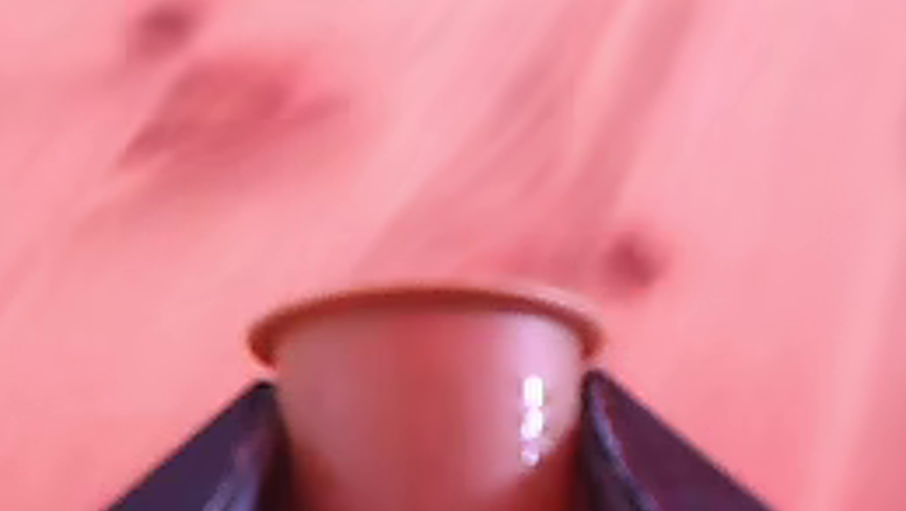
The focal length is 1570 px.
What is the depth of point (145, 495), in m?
0.107
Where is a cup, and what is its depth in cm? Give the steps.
Location: (432, 397)
Endpoints: (292, 502), (575, 502)
Apparent size = 575 - 292 = 283 px
Real size ~ 2.1 cm
Depth = focal length * real size / apparent size = 1570 * 2.1 / 283 = 11.7 cm
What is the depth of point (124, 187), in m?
0.303
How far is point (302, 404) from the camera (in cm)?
11.8
